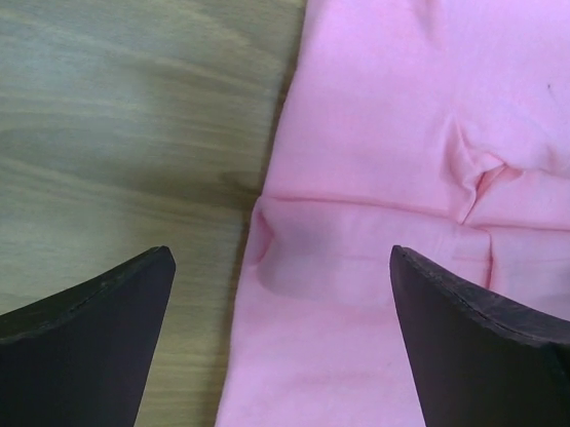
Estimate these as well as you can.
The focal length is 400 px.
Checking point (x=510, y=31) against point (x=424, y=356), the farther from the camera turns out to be point (x=510, y=31).
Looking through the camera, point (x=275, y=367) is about 216 millimetres away.
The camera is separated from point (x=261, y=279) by 191 millimetres.
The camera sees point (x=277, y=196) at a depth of 190 millimetres.
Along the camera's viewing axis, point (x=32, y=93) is 161 millimetres out.
